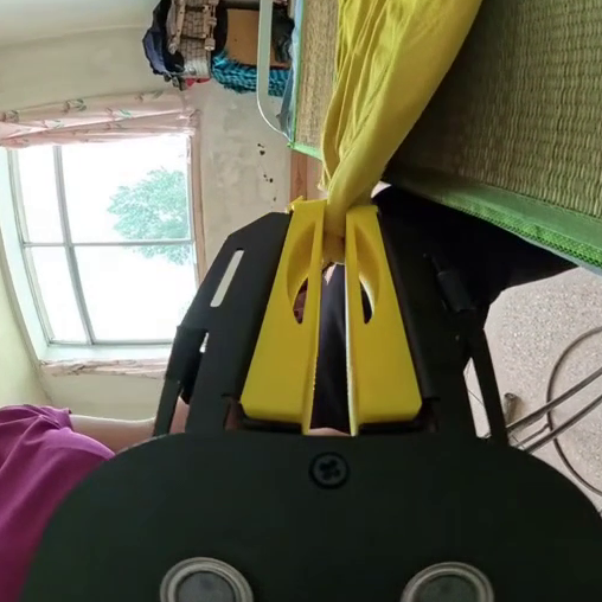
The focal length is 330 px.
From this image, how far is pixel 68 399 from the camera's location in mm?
3588

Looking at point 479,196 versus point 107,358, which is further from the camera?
point 107,358

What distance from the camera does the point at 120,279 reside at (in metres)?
3.427

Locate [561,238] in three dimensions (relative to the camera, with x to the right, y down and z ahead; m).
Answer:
(0.145, -0.027, 0.148)

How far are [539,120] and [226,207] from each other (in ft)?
10.542

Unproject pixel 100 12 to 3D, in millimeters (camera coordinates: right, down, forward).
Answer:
(-1671, -2073, 1644)

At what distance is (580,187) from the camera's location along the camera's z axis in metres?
0.135

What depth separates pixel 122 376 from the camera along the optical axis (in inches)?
140.70

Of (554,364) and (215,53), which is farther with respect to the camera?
(215,53)

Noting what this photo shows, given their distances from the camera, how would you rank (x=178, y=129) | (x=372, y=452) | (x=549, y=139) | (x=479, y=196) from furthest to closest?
(x=178, y=129) → (x=479, y=196) → (x=549, y=139) → (x=372, y=452)

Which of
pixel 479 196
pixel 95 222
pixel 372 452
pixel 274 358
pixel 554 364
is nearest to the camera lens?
pixel 372 452

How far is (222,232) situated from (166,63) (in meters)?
1.721

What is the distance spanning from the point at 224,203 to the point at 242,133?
703mm

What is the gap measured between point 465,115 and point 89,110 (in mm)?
3301

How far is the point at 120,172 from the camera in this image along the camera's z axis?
2.828 meters

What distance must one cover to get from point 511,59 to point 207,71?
98.48 inches

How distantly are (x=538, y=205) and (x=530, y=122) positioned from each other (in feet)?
0.180

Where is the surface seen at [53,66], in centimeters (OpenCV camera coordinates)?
(-237.0, -192.2, 204.2)

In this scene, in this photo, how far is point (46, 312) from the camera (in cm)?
345.6

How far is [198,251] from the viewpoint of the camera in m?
3.326

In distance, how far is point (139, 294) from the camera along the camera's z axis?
3.561m

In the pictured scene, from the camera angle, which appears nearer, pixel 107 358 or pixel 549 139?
pixel 549 139

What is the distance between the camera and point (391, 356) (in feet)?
0.241
